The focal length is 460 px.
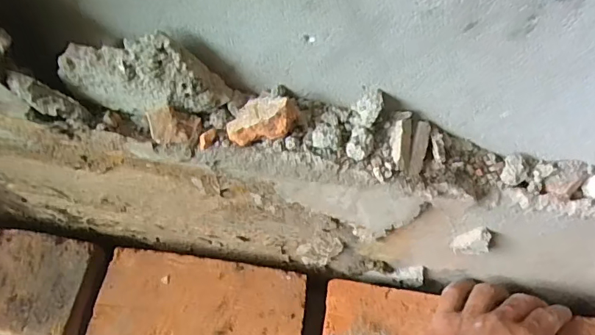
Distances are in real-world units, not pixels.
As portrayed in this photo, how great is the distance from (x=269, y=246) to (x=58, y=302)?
200 mm

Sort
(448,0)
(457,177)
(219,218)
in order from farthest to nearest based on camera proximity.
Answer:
1. (219,218)
2. (457,177)
3. (448,0)

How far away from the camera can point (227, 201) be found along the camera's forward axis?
0.374 metres

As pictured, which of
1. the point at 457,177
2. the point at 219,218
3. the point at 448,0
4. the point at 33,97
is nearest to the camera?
the point at 448,0

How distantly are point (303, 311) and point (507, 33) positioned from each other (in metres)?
0.292

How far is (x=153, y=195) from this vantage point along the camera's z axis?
1.281ft

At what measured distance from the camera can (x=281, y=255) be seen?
0.462m

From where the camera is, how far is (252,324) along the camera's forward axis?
41.5cm

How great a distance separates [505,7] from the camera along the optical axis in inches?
9.05

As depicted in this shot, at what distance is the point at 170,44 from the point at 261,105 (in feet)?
0.214

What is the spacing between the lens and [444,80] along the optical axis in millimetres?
280

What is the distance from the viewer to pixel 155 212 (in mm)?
418

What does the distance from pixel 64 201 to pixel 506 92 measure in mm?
381

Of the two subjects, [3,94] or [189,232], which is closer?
[3,94]

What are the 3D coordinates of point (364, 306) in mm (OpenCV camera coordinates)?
(63, 129, 429)

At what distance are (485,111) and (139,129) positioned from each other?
0.227 metres

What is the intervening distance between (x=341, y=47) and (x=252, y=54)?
55 millimetres

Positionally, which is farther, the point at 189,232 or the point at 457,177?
the point at 189,232

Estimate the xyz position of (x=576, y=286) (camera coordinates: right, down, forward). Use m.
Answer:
(0.269, 0.115, 0.449)

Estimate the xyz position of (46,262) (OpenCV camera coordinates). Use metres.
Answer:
(-0.239, 0.090, 0.432)

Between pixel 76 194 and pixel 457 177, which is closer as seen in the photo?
pixel 457 177

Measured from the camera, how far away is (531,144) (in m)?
0.317

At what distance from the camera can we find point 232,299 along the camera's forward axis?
1.390 feet
